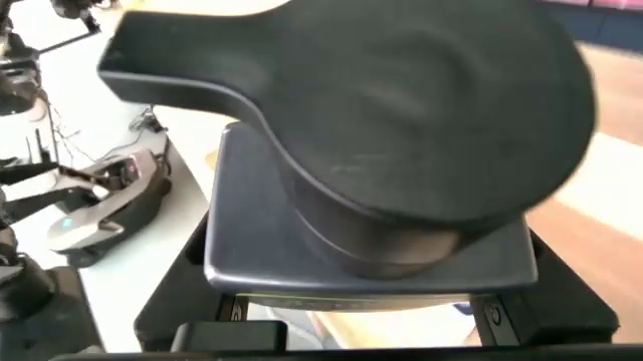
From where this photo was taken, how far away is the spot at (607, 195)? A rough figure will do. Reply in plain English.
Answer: The z-distance from the camera to the spot at (607, 195) is 53 centimeters.
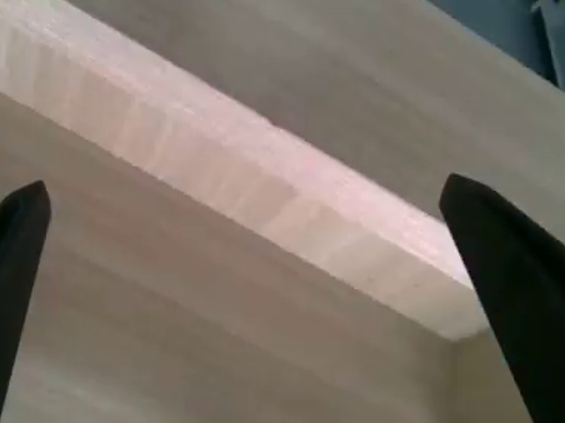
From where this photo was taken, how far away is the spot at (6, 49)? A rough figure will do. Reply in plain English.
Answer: The z-distance from the camera to the spot at (6, 49) is 41 centimeters.
